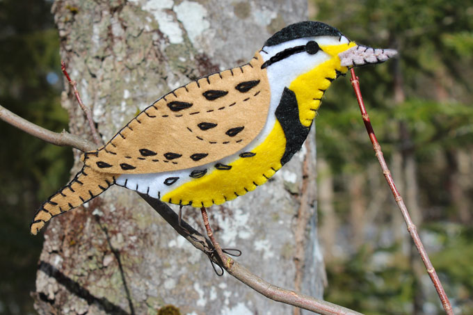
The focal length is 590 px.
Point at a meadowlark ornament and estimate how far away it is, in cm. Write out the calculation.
Location: (220, 124)
Opposite edges: (30, 230), (387, 49)
Span in pixels = sqrt((387 - 30)^2 + (230 - 49)^2) = 400 px
Physical span: about 13.4 cm
Depth = focal length * physical span / span in pixels = 590 * 13.4 / 400 = 19.8 cm
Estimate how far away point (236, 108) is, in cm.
19.7
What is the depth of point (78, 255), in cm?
27.1
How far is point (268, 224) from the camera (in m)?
0.272
